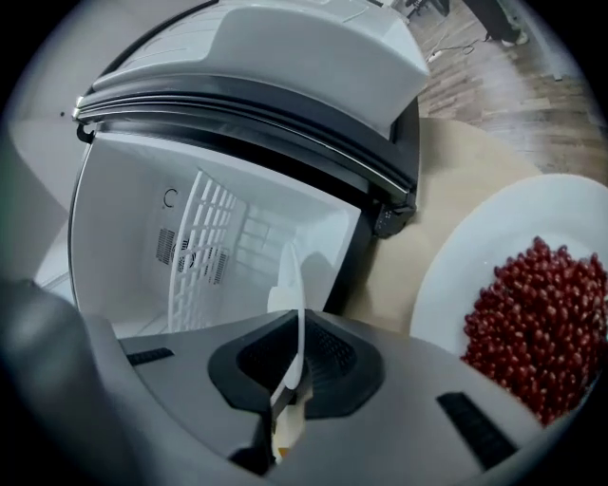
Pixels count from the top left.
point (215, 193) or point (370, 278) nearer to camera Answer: point (370, 278)
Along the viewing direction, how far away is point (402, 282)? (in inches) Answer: 4.6 in
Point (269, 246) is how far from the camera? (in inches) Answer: 13.0 in
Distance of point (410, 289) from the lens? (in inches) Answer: 4.2 in
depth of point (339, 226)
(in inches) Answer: 5.8 in
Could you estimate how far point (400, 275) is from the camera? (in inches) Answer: 4.8 in
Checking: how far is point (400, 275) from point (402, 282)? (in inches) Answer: 0.3 in
